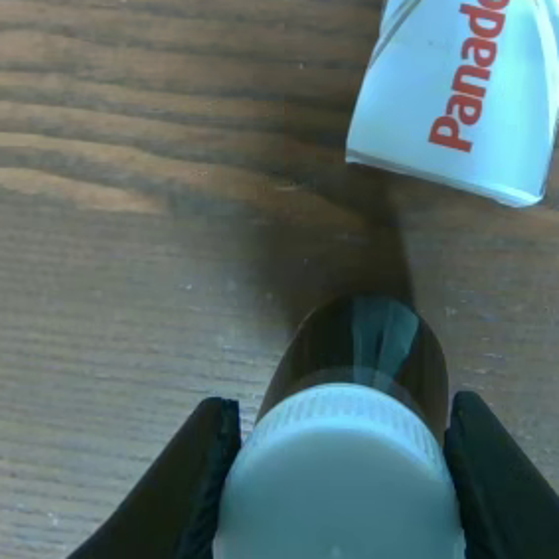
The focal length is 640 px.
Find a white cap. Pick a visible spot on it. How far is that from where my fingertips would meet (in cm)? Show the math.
Where the fingertips would meet: pixel (314, 431), depth ~ 9.5 cm
White cap: pixel (340, 492), depth ~ 7.3 cm
Forward = object depth - fingertip depth = 7.3 - 9.5 = -2.2 cm
Right of the fingertips ~ 0.3 cm
Down from the fingertips ~ -0.1 cm
Straight-line distance = sqrt(forward**2 + right**2 + down**2) = sqrt((-2.2)**2 + 0.3**2 + (-0.1)**2) = 2.2 cm
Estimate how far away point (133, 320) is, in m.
0.19
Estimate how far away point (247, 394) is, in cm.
18.5
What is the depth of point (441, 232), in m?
0.19
